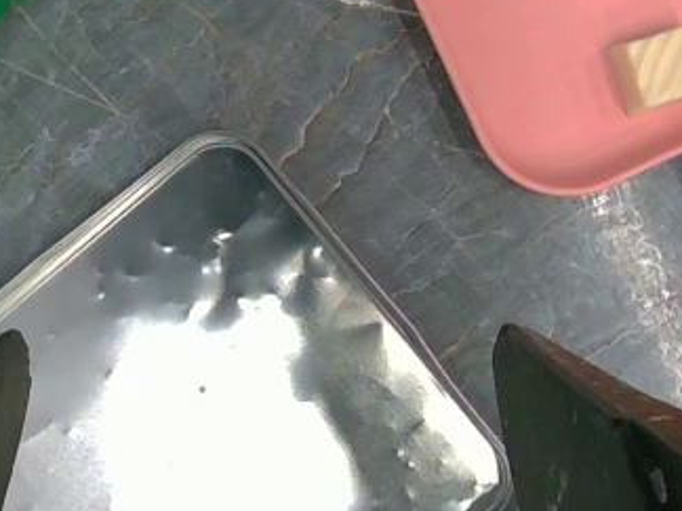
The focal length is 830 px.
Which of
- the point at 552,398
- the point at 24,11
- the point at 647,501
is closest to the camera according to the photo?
the point at 647,501

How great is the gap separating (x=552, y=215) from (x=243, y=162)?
0.116 metres

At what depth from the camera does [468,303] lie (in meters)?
0.314

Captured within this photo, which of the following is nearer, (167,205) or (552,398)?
(552,398)

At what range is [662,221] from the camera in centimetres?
31.2

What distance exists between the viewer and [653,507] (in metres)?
0.091

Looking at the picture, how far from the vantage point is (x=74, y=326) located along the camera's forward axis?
30.9 centimetres

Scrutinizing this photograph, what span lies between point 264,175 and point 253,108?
0.025m

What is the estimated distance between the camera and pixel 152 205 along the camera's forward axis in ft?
1.003

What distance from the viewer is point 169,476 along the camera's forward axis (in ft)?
1.034

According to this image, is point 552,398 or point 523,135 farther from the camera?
point 523,135

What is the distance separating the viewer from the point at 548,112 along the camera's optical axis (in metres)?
0.304

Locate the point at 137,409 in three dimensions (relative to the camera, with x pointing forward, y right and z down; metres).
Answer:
(0.312, -0.078, 0.059)

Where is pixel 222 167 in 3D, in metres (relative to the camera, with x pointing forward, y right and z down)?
(0.305, -0.045, -0.033)

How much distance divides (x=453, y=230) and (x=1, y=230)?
0.564 feet

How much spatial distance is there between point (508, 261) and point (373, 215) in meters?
0.053

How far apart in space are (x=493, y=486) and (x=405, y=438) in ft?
0.126

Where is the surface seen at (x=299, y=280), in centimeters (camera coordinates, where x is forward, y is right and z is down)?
(31.0, -1.6, 0.9)

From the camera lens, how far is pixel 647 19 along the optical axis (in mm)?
302

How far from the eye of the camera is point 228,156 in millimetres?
305

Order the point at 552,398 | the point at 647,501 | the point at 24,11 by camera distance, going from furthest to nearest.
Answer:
the point at 24,11 → the point at 552,398 → the point at 647,501

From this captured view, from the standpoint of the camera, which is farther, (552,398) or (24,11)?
(24,11)

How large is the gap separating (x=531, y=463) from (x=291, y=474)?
198mm
